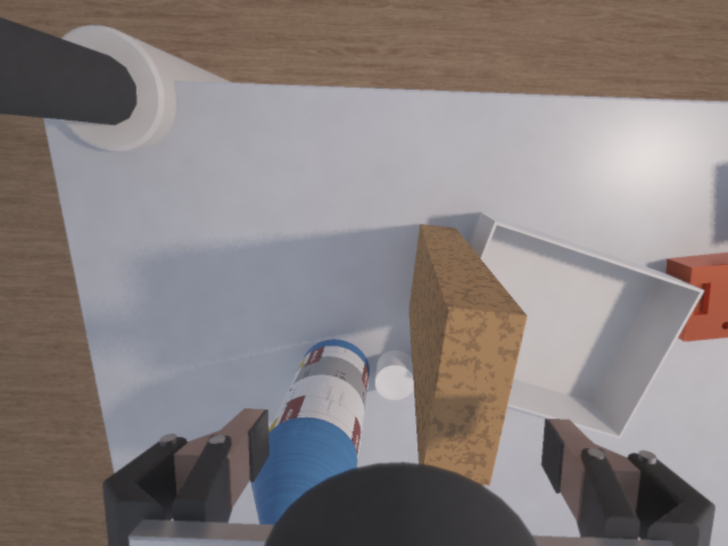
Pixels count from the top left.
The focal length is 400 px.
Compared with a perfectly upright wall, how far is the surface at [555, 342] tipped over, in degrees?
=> 90 degrees.
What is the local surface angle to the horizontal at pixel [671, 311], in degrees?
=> 90 degrees.
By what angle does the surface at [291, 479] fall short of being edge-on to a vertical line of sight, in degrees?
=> 28 degrees.
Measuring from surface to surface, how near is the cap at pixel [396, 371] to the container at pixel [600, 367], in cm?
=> 1.6 cm.
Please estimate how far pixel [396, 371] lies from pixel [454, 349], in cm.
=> 21.2 cm.
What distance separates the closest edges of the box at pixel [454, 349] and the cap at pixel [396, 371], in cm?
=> 4.4 cm.
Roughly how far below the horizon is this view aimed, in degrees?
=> 73 degrees.
